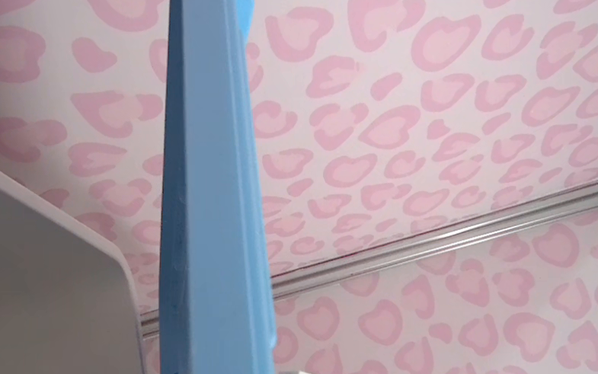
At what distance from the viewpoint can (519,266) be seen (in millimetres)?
865

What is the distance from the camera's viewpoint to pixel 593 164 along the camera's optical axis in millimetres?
846

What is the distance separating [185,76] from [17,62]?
1.302 ft

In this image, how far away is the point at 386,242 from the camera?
87.5 cm

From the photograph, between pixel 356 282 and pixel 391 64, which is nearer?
pixel 391 64

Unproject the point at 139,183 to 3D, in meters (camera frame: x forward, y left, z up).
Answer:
(0.588, 0.187, 0.002)

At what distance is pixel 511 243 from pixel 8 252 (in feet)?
2.59

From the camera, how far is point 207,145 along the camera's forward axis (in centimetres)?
8.9

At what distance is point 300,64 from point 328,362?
1.624ft

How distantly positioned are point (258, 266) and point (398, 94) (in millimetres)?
536

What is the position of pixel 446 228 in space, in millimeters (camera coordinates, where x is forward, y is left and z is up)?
(881, -246, -70)

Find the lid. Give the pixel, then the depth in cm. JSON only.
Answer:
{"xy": [217, 255], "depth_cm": 7.9}

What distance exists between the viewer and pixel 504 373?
0.79 meters

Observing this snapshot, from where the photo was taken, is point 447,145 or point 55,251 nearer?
point 55,251

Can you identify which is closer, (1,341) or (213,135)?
(213,135)

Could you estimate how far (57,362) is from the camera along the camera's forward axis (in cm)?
37.5

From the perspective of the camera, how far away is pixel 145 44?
0.45 m

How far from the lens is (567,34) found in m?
0.59
